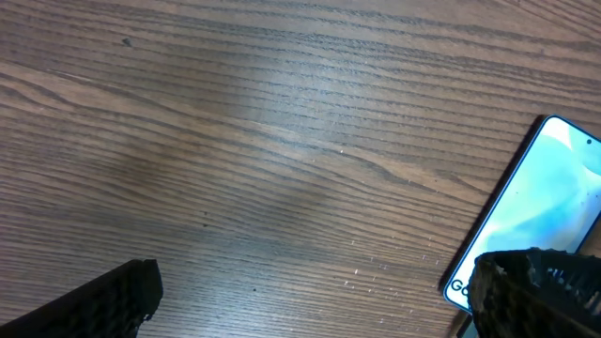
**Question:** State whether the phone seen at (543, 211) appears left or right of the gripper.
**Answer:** right

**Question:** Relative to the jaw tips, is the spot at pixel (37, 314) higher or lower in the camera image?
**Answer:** lower

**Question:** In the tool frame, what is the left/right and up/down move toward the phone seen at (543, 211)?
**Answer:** 18.6 centimeters right, 5.8 centimeters down

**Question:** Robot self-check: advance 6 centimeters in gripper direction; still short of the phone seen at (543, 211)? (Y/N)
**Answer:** Y

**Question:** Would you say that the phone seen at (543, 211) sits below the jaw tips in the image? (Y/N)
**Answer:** N

